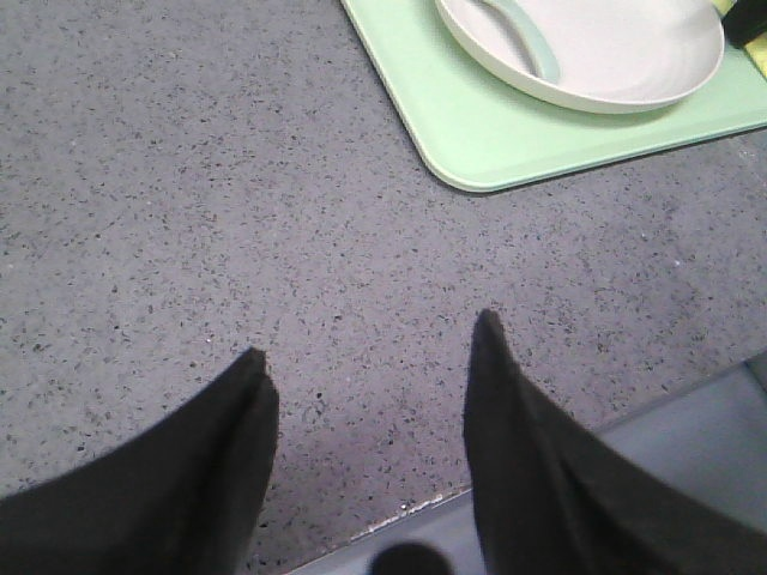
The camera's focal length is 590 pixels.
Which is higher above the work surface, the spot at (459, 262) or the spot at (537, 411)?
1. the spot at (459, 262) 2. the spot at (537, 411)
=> 2
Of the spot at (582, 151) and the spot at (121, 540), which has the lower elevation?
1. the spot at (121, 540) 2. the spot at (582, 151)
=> 2
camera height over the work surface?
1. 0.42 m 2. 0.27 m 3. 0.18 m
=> 2
